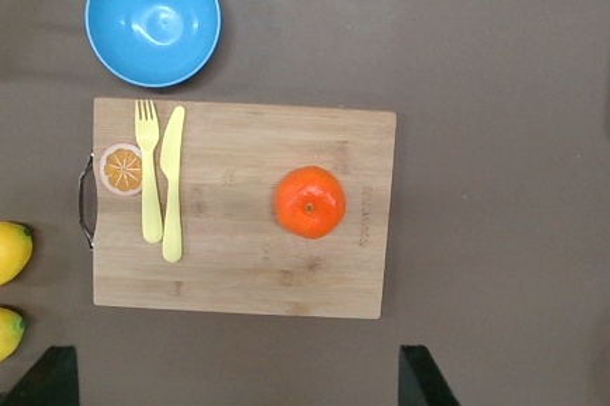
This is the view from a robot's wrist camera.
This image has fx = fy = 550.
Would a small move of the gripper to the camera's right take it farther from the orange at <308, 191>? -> no
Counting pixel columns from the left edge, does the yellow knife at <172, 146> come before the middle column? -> yes
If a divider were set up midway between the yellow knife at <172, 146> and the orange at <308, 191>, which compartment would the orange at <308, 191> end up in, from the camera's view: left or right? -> right
